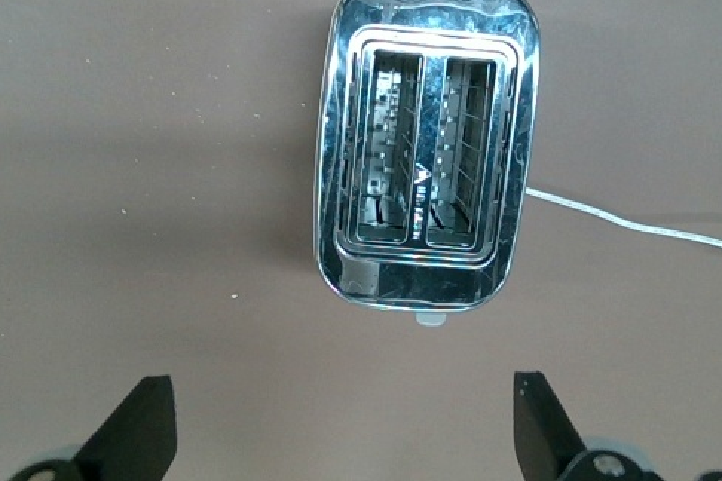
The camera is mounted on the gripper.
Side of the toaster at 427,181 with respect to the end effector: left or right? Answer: right
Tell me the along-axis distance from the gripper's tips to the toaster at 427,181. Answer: 10.2 inches
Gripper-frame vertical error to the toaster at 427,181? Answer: up 1.0 inches
